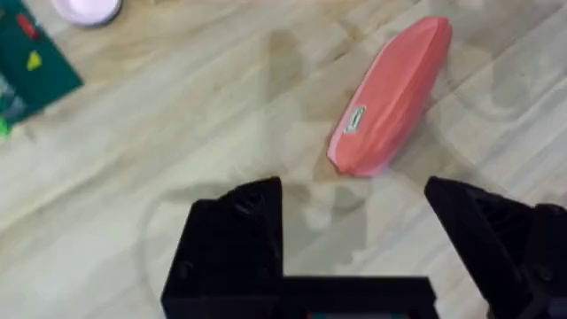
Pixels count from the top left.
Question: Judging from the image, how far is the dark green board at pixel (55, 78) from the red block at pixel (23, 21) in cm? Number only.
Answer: 8.3

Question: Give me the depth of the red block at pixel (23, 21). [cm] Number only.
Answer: 40.2

